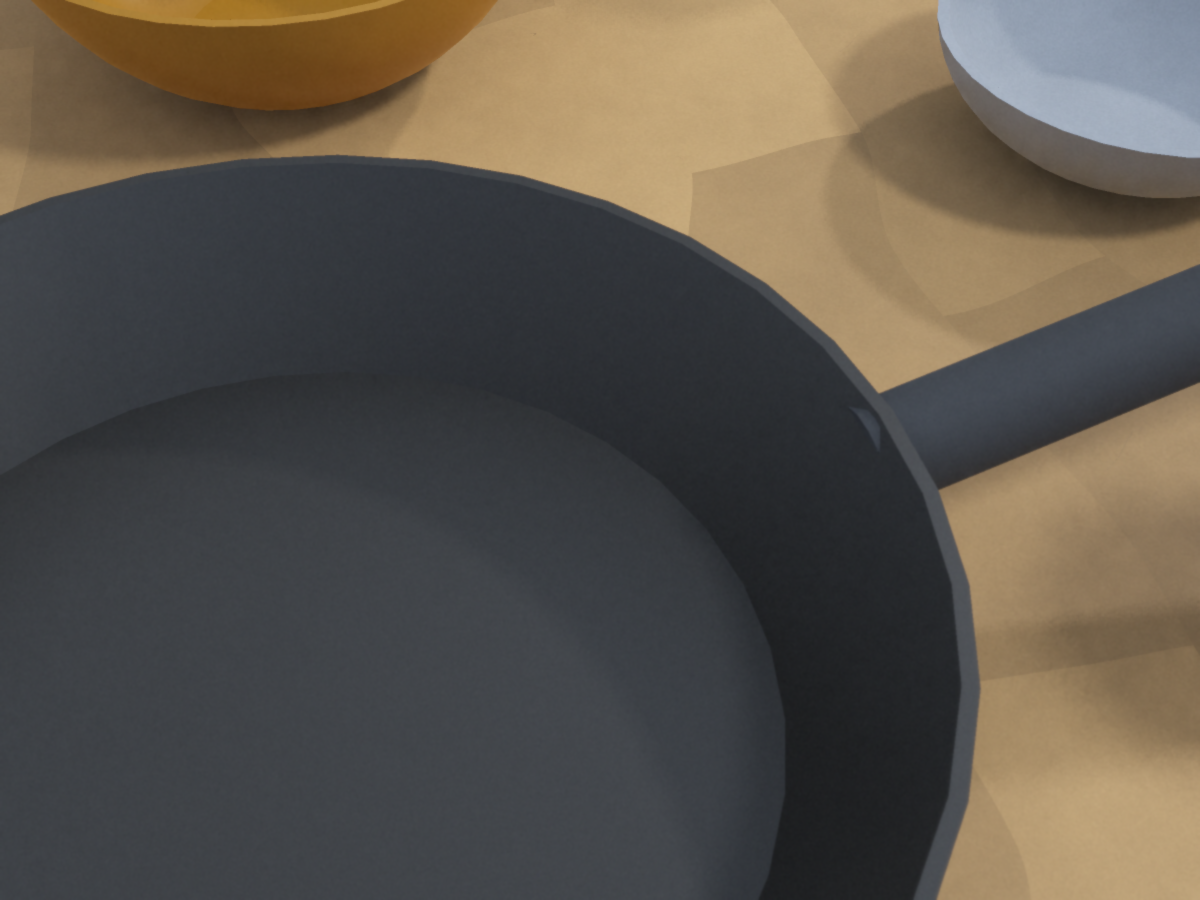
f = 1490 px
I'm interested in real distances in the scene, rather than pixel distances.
From the spot at (417, 1) to the spot at (583, 759) it is 20 cm.
From the spot at (324, 329) to the spot at (344, 249) it is 2 cm.
From the spot at (898, 891) to the spot at (907, 600) it is 6 cm.
Looking through the camera, the spot at (898, 891) is about 22 cm away.
